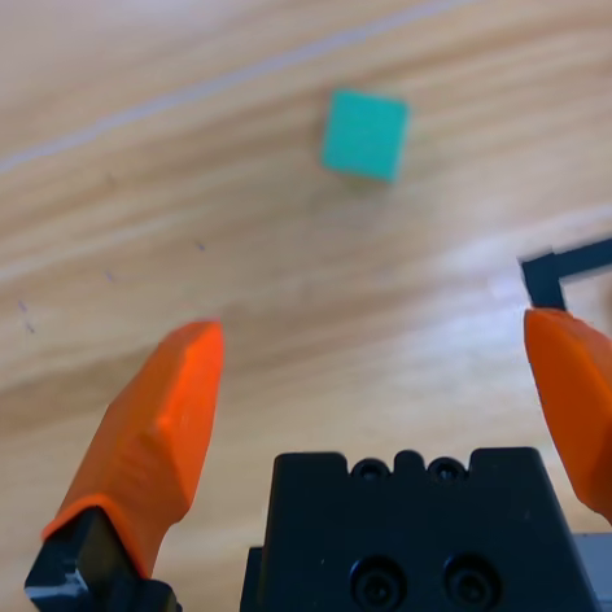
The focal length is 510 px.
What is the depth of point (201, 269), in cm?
33.1
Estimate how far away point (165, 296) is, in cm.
33.7
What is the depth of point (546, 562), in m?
0.06
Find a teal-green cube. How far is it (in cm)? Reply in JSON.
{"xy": [366, 125], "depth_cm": 26.4}
